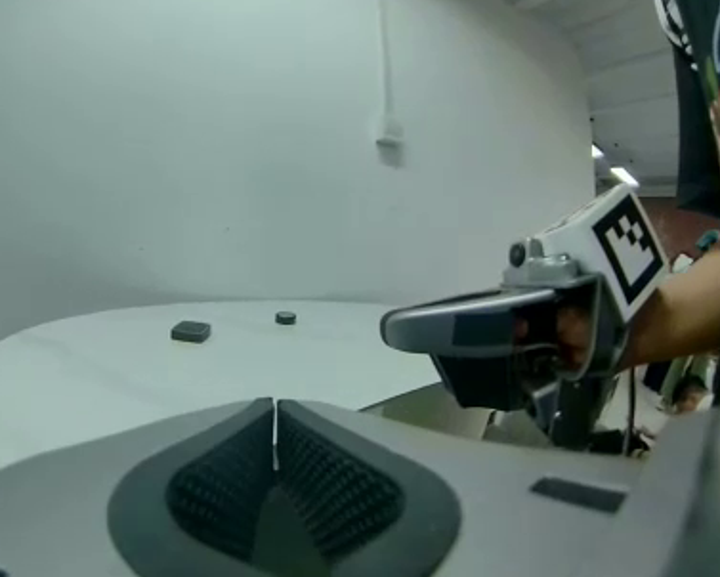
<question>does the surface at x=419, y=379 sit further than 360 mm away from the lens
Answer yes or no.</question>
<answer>Yes</answer>
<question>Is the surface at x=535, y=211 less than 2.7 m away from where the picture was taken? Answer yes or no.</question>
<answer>Yes</answer>
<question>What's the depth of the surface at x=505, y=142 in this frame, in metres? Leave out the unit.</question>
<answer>1.299</answer>
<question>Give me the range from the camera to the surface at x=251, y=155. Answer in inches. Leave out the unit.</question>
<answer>29.7</answer>
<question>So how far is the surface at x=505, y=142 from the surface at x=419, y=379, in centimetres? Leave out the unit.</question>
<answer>131.7</answer>
